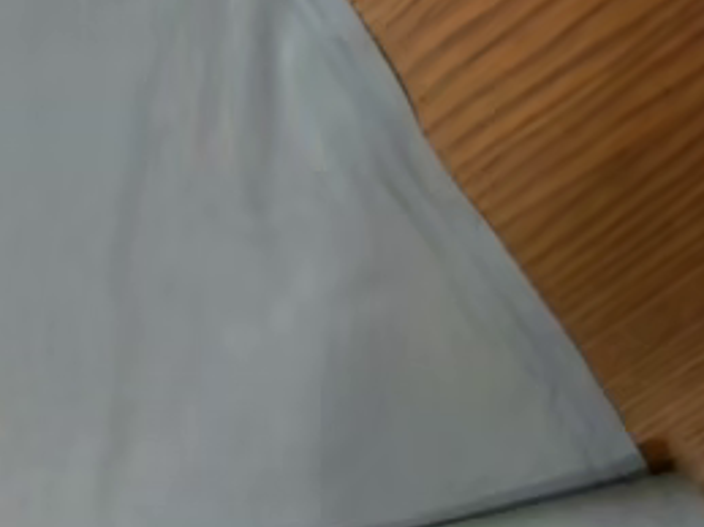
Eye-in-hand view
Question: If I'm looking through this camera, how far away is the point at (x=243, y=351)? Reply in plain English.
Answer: The camera is 31.7 centimeters from the point at (x=243, y=351).

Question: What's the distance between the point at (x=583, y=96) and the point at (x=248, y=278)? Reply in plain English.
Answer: Roughly 12.0 centimeters in a straight line.

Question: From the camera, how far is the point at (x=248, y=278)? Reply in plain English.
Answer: The camera is 31.3 centimeters from the point at (x=248, y=278).

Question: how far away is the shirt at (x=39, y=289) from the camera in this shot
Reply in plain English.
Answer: Looks like 32.1 centimeters.

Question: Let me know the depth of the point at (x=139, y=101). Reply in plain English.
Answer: 30.9 centimeters, roughly.

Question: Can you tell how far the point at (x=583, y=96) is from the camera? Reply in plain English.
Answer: The point at (x=583, y=96) sits about 29.9 centimeters away.

